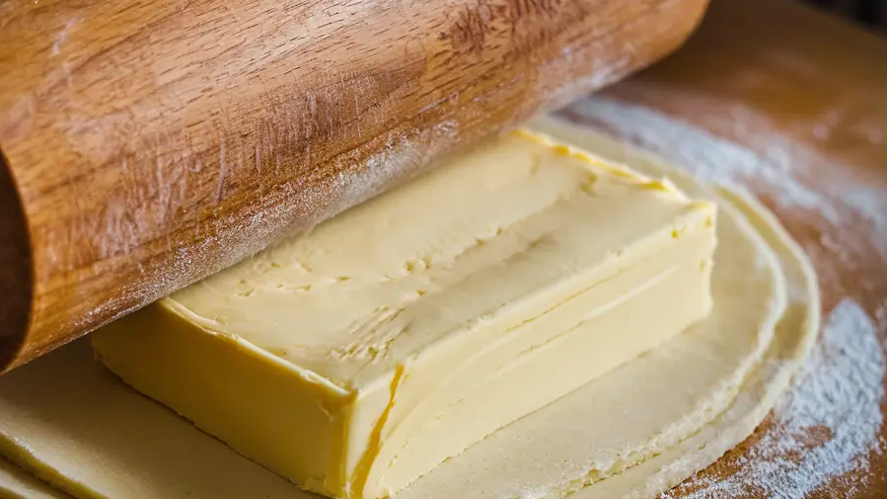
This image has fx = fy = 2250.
How far into the scene is the butter block at [426, 317], counting from the camera in meters? 0.414
Tell me by how much the spot at pixel [710, 143] is farther from the camera than the spot at pixel [411, 133]. Report lengths in meters. 0.121
Is it the case that the spot at pixel [94, 440] lies farther from the camera than the spot at pixel [652, 109]? Yes or no? No
Compute the norm of the vector from the butter block at [426, 317] to the spot at pixel [710, 143]. Report lengths in meters. 0.158
